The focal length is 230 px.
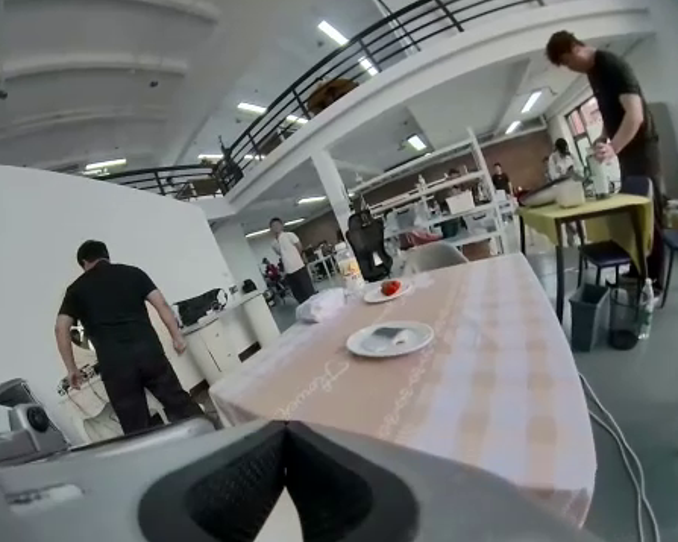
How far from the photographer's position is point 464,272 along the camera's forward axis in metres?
0.662

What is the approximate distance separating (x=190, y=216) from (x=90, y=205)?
1.120m

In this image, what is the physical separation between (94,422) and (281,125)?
4904 mm

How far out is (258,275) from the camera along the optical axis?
558.5 cm

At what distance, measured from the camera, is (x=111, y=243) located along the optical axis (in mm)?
1523

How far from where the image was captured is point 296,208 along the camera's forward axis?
5.768m

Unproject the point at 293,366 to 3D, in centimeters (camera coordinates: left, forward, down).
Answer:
(9.5, 46.3, 20.8)

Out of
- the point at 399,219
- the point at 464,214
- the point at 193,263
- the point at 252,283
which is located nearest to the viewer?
the point at 193,263

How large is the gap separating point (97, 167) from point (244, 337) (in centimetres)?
589.9

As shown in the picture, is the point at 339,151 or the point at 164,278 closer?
the point at 164,278

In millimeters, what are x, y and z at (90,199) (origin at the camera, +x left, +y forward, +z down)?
(2330, 1411, -822)

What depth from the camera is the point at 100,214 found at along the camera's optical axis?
148.5 centimetres

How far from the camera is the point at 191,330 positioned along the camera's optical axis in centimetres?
166.7

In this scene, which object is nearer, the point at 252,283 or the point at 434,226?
the point at 434,226

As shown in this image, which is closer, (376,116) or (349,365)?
(349,365)

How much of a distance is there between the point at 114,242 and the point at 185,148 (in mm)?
4378

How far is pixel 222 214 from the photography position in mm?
4195

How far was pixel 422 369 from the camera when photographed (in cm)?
32.3

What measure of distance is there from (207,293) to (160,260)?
2.255 ft

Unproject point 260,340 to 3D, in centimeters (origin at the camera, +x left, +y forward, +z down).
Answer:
(88.1, 239.4, 78.8)

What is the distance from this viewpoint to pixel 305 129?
332.1 cm

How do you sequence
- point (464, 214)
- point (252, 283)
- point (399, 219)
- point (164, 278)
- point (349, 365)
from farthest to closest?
point (252, 283), point (399, 219), point (464, 214), point (164, 278), point (349, 365)

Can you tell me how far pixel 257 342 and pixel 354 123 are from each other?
3.221m
